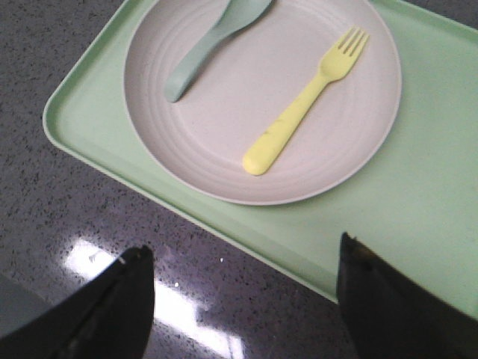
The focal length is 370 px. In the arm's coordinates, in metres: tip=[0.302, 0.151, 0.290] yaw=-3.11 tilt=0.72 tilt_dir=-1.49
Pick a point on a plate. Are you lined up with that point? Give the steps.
Plate: at (202, 157)
Where the gripper would land, going straight down: (256, 294)
Offset right in the image ≈ -0.040 m
Offset up in the image ≈ 0.108 m
Image right, in the arm's axes = (cos(yaw), sin(yaw)) = (cos(-3.11), sin(-3.11)) = (-1.000, -0.032)
Image up, in the arm's axes = (-sin(yaw), cos(yaw)) = (0.032, -1.000)
Move = offset right · image right + offset up · image up = -0.040 · (-1.000, -0.032) + 0.108 · (0.032, -1.000) = (0.043, -0.107) m
Target = tip + move = (0.302, 0.151) + (0.043, -0.107) = (0.345, 0.044) m
Length of the move = √(0.043² + (-0.107)²) = 0.115 m
Lined up (within 0.02 m)? 0.115 ≥ 0.02, so no
